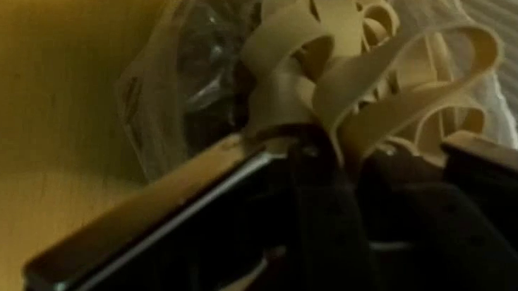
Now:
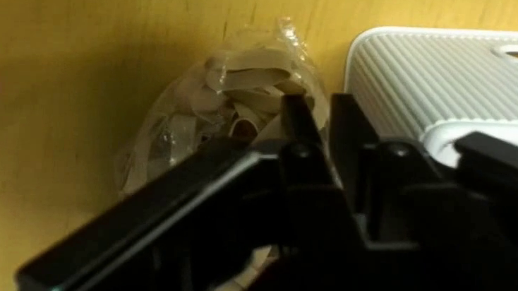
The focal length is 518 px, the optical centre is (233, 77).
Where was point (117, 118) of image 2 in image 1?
[105, 48]
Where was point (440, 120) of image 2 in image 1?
out of view
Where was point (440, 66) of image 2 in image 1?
out of view
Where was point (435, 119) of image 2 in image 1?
out of view
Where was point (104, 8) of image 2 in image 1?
out of view
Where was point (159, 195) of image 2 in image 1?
on the gripper
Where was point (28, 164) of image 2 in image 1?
out of view
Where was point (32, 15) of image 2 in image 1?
out of view
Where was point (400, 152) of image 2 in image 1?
on the gripper
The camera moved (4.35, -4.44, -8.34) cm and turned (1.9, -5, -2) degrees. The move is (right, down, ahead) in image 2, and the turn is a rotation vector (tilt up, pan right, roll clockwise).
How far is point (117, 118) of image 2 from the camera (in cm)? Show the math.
Same point in image 1: (105, 48)
Lens distortion: small
With the camera's turn undone = (105, 48) rotated by (-1.9, 5, 2) degrees = (153, 62)
Shift in y = 62 - 118 = -56 px
Pixels from centre = 62 - 77 = -15 px
Depth = (focal length * move down - pixels from centre * move ahead) / shift = (518 * (-4.44) - (-15) * (-8.34)) / (-56) = (-2299.92 - 125.1) / (-56) = -2425.02 / (-56) = 43.3 cm
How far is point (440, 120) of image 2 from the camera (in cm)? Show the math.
Same point in image 1: out of view, so can't triangulate
Depth ~ 25.6 cm
